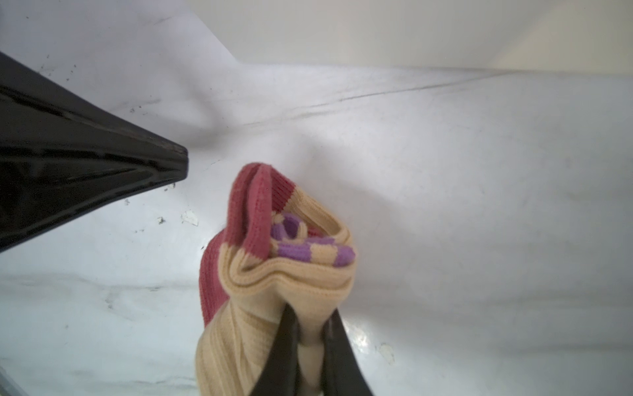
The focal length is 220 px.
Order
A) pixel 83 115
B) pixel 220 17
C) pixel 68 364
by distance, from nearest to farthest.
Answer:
pixel 83 115 → pixel 220 17 → pixel 68 364

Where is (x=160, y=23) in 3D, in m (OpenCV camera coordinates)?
(-0.102, -0.106, 0.153)

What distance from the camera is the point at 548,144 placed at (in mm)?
107

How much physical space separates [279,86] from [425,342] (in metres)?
0.16

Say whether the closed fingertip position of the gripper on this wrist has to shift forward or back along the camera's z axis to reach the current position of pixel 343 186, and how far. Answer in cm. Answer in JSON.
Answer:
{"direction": "forward", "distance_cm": 3.1}

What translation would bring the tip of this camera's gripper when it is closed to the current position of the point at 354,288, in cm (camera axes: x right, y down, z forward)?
(2.7, 0.2, 2.9)

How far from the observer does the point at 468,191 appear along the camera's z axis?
113 mm

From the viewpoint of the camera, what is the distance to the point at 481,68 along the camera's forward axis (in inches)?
4.36

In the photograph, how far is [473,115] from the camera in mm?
113

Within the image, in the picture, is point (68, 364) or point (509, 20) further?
point (68, 364)

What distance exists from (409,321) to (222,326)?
0.312 feet

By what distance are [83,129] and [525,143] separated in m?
0.19

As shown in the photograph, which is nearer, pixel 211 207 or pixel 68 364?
pixel 211 207

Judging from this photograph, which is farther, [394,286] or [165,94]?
[165,94]

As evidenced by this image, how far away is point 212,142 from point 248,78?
44 millimetres

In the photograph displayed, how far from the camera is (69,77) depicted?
16.7 centimetres

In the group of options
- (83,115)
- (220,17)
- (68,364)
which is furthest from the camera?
(68,364)

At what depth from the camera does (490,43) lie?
3.68 inches

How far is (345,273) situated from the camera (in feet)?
0.28

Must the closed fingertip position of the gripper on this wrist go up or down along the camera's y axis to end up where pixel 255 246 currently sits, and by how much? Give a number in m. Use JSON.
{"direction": "up", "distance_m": 0.032}

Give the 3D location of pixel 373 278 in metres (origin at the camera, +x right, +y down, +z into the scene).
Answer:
(0.036, 0.047, 0.122)

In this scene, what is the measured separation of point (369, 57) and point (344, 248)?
0.302ft

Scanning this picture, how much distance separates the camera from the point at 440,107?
0.382 feet

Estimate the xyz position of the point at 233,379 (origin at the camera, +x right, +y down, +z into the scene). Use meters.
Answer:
(-0.030, 0.072, 0.089)

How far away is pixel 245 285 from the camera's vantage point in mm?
74

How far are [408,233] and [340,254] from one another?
0.175 ft

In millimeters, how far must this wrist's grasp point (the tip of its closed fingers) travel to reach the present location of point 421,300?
65
